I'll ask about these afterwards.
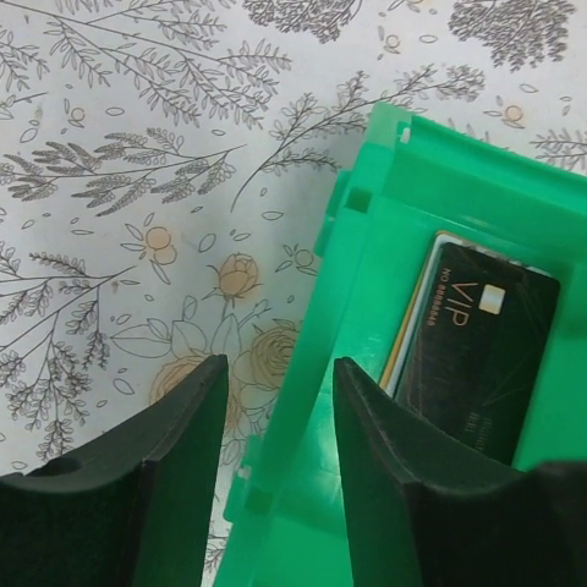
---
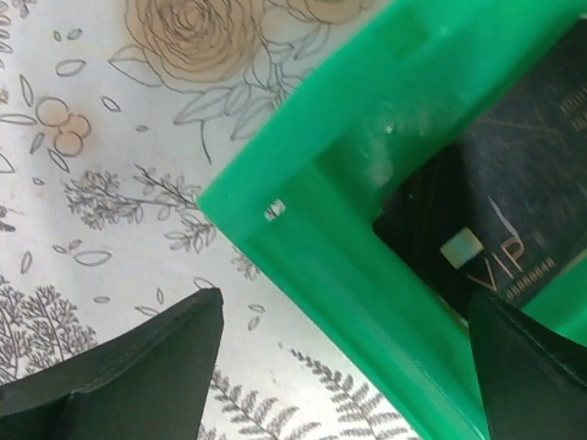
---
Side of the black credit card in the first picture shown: right.
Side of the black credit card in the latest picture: right.
